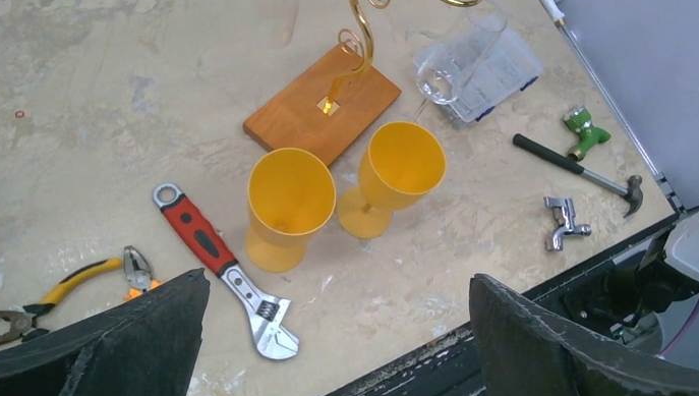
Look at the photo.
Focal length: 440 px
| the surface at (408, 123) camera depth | 18 in |
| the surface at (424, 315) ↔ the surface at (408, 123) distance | 10 in |
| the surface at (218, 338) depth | 19 in |
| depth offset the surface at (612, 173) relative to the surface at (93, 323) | 25 in |
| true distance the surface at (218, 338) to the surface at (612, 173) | 27 in |
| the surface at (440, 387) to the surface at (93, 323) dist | 20 in |
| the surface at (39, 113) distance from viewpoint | 21 in |
